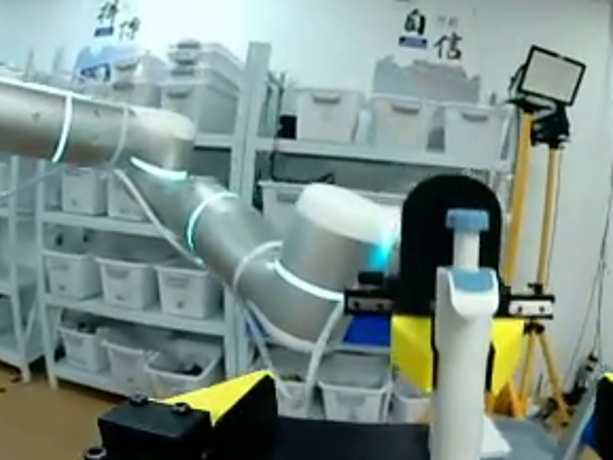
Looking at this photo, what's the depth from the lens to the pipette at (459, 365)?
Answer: 0.17 metres
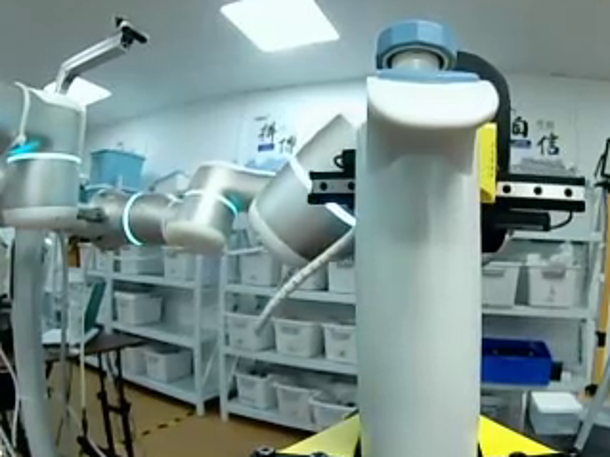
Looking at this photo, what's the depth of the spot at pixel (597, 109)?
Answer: 2.23 metres
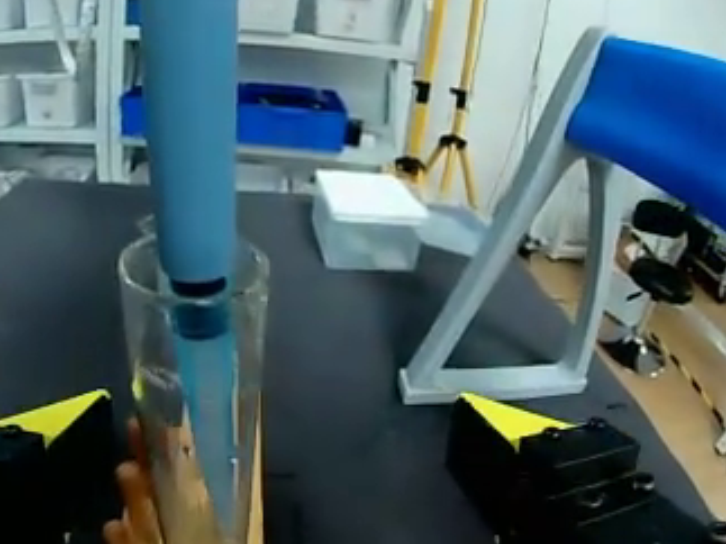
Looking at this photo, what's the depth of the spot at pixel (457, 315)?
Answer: 0.31 metres
